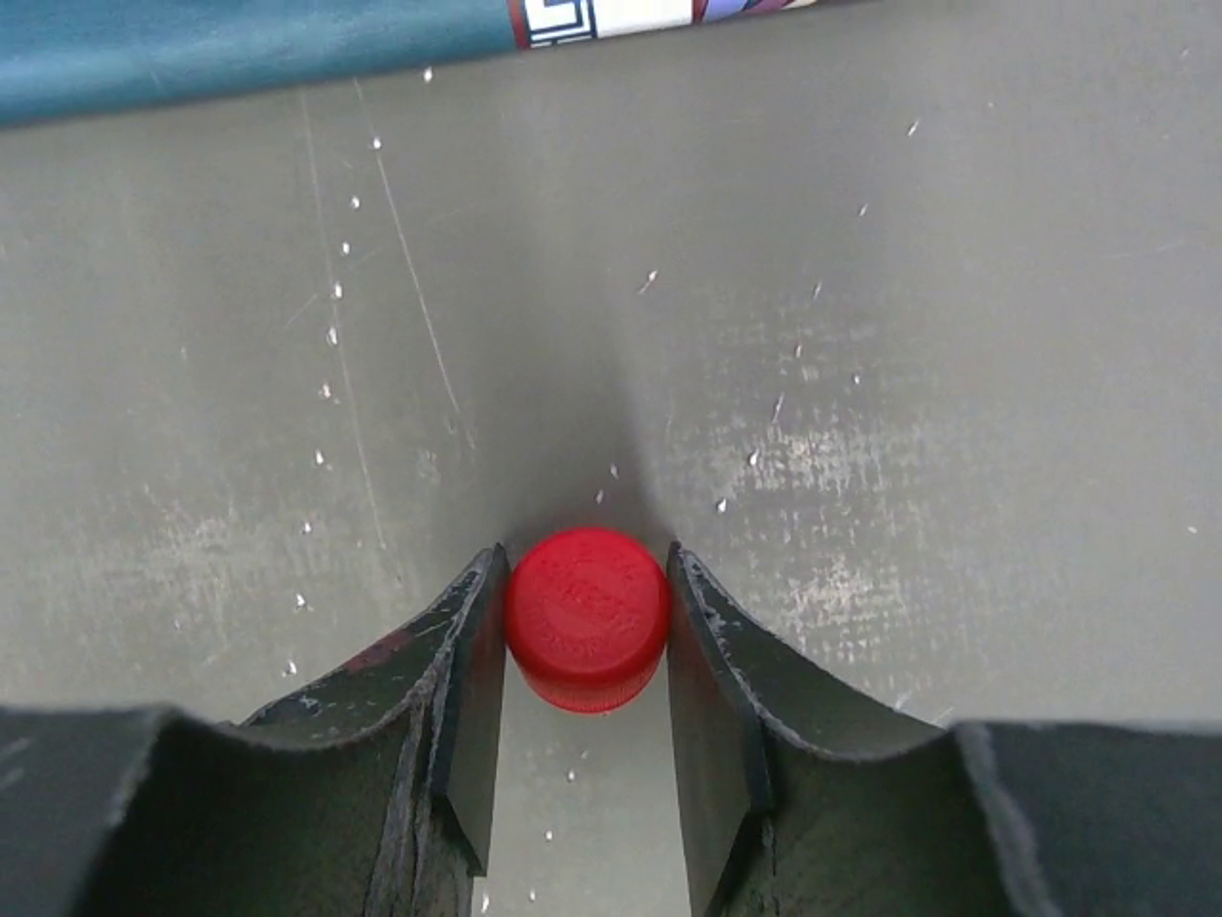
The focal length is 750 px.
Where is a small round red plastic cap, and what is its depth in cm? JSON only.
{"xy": [587, 600], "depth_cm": 13.2}
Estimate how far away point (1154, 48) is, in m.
0.141
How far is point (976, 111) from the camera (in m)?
0.142
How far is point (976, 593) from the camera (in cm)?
15.4
